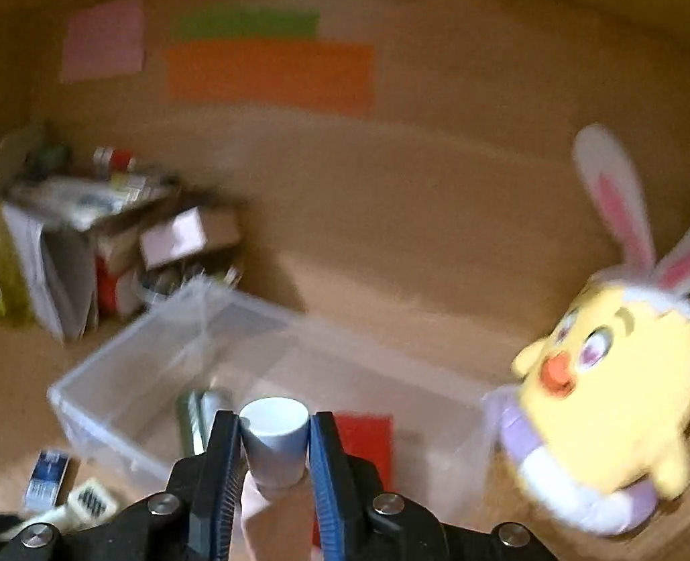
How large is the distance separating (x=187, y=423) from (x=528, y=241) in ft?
0.993

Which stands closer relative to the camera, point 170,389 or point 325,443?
point 325,443

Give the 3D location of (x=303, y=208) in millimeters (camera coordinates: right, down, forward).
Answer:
(-38, -68, 387)

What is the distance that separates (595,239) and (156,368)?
38.2cm

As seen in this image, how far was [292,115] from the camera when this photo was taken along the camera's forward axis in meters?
0.349

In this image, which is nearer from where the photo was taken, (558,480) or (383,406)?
(558,480)

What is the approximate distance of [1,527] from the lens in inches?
6.07

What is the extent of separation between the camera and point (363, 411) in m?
0.329

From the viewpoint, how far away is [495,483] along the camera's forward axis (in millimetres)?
289

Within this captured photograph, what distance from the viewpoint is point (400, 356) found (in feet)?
0.953

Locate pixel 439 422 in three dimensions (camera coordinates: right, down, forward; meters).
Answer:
(0.076, 0.107, 0.303)

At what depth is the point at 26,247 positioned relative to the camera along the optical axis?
30.4 centimetres

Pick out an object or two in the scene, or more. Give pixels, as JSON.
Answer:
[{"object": "pink tube", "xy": [282, 556]}]

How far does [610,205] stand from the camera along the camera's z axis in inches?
10.45

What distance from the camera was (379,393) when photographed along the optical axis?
1.025ft

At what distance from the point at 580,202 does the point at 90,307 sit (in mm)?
468

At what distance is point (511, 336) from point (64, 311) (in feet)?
1.420

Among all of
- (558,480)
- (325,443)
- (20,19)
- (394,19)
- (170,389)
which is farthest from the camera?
(20,19)
